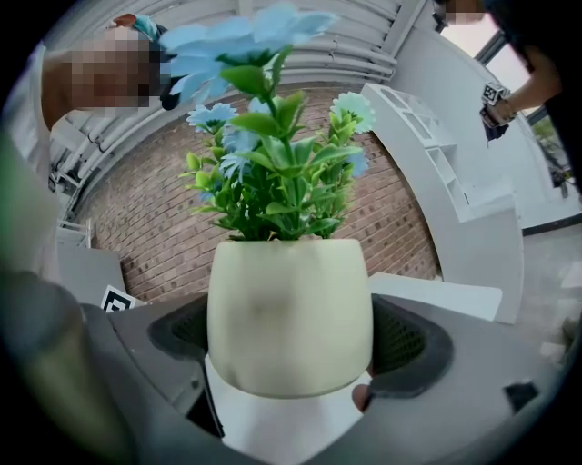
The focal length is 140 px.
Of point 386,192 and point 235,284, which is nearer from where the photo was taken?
point 235,284

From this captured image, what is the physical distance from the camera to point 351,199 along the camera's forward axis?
493 millimetres

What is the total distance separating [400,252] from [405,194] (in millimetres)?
246

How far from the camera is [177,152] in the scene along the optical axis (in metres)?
0.558

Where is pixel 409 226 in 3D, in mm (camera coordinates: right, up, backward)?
(496, 17, -473)

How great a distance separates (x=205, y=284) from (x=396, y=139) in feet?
3.616

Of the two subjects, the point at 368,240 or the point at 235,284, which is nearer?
the point at 235,284

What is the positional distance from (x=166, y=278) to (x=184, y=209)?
1.257 feet

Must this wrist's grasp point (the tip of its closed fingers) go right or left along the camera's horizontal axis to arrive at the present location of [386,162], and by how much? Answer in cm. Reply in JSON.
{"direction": "right", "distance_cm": 41.5}

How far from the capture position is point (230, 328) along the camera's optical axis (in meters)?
0.073

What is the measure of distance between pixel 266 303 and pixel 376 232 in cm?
53.4

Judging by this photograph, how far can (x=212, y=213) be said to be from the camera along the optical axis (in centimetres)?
53.4

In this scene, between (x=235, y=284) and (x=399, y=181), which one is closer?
(x=235, y=284)

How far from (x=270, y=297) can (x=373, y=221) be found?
53.0cm

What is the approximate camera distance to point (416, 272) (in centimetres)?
46.6

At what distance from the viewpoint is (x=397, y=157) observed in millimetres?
478

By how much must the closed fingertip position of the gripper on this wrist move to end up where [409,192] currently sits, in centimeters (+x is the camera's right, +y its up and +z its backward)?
(51.6, 21.9, -36.7)

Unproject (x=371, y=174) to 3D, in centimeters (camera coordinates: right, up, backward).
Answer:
(32.3, 22.6, -48.8)

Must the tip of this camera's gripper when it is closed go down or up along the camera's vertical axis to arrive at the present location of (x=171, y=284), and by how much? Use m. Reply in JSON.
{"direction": "down", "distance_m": 0.229}

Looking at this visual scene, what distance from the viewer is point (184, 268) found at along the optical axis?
544 mm

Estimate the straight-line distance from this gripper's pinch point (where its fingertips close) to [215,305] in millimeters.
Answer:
52

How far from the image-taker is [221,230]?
0.530m

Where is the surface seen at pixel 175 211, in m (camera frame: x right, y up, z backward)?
(-0.570, 0.095, -0.552)

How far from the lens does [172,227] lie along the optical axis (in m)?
0.552
